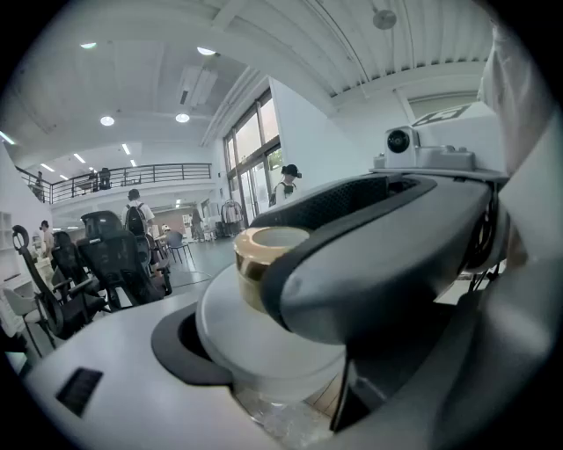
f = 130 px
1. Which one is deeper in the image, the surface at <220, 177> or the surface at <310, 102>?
the surface at <220, 177>
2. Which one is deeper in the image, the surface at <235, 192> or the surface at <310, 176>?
the surface at <235, 192>
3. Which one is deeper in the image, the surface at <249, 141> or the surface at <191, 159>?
the surface at <191, 159>
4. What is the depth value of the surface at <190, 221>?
4.59 meters
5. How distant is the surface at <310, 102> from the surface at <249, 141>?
2.92 meters
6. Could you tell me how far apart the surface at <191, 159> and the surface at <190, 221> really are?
2.56 meters
